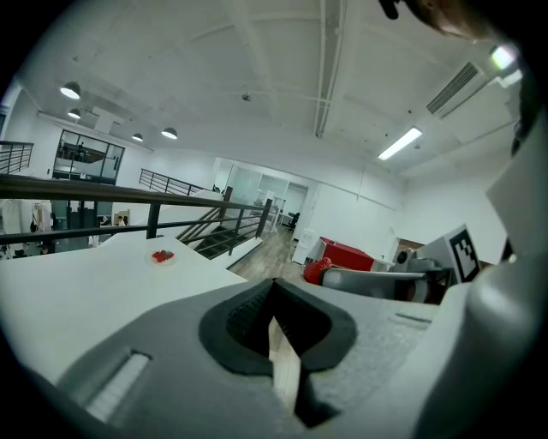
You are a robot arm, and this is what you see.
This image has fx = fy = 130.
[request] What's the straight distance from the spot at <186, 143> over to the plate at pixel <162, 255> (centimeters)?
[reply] They're about 562 centimeters apart.
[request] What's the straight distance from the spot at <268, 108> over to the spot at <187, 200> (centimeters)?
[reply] They're about 333 centimeters apart.
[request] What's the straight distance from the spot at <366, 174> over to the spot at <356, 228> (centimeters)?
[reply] They're about 162 centimeters apart.
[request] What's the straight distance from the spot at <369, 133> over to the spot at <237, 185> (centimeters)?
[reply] They're about 543 centimeters apart.
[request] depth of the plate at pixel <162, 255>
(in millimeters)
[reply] 504 millimeters from the camera.
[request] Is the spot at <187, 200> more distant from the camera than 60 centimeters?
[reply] yep
